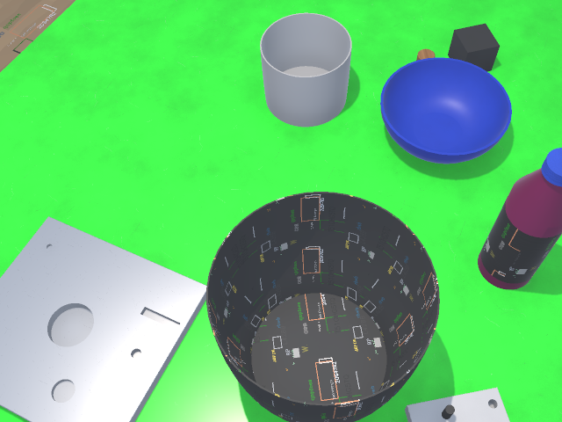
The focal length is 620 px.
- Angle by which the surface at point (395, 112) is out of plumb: 45°
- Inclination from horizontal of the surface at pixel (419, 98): 38°
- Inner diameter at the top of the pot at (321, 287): 175 mm
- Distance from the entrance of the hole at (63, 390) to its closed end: 5 mm
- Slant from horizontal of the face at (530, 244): 90°
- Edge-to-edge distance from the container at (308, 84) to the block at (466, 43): 147 mm
